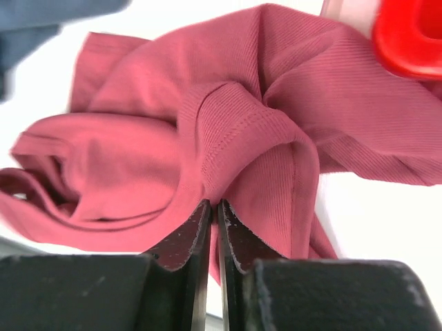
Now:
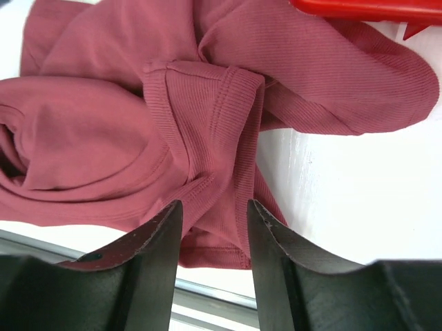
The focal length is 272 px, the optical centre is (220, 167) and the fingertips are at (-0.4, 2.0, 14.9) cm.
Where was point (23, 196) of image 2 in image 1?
[69, 224]
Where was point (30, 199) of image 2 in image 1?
[76, 227]
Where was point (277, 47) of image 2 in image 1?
[353, 102]
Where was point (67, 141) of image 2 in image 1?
[117, 178]
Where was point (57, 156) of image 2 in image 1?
[106, 190]
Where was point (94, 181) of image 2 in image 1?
[142, 214]
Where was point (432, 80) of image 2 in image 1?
out of view
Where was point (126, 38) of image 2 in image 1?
[182, 80]
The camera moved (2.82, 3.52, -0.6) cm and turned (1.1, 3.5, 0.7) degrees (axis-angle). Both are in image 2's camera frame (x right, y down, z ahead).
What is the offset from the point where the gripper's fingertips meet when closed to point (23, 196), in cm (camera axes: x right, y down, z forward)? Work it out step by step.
Match in image 1: (69, 224)
Lens distortion: small
With the camera's turn undone = (69, 224) rotated by (-1.1, -3.5, -0.7) degrees = (47, 234)
Shift in y = 234 − 196 = 38 px
Pixels from centre = 234 − 167 = 67 px
Depth = (focal length × move down − pixels from centre × move ahead) / shift = (272 × 3.52 − 67 × (-0.6)) / 38 = (957.44 − (-40.2)) / 38 = 997.64 / 38 = 26.3 cm
Right of the camera ≈ -19.5 cm
Down from the camera ≈ 2.8 cm
From the fingertips = (right, down, depth) − fingertips = (-19.5, 2.8, 26.3) − (-0.4, 2.0, 14.9) = (-19.1, 0.8, 11.4) cm
Between the fingers? no
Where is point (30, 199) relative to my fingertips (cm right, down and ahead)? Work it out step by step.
Match in image 1: (76, 227)
Lens distortion: small
With the camera's turn undone = (76, 227) rotated by (-1.1, -3.5, -0.7) degrees = (54, 237)
Shift in y = 237 − 199 = 38 px
Pixels from centre = 237 − 167 = 70 px
Depth = (focal length × move down − pixels from centre × move ahead) / shift = (272 × 3.52 − 70 × (-0.6)) / 38 = (957.44 − (-42)) / 38 = 999.44 / 38 = 26.3 cm
Right of the camera ≈ -18.7 cm
Down from the camera ≈ 3.1 cm
From the fingertips = (right, down, depth) − fingertips = (-18.7, 3.1, 26.3) − (-0.4, 2.0, 14.9) = (-18.3, 1.1, 11.4) cm
Between the fingers? no
